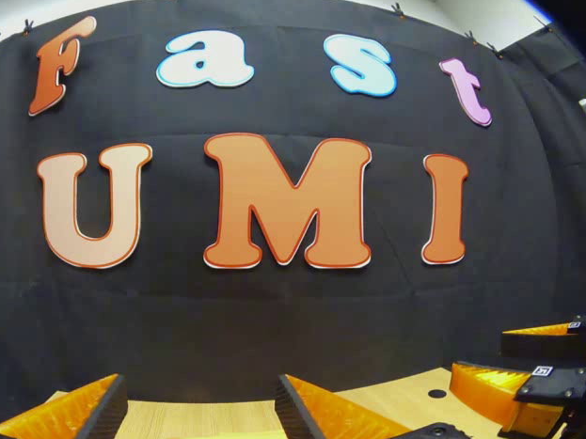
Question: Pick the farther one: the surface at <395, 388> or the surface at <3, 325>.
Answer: the surface at <395, 388>

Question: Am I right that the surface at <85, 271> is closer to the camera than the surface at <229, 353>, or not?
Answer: yep

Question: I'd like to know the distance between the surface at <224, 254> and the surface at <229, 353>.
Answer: about 270 mm

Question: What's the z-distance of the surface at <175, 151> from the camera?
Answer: about 571 mm

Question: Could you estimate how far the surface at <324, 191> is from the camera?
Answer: about 641 mm

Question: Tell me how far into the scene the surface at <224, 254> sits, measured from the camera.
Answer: about 590 mm

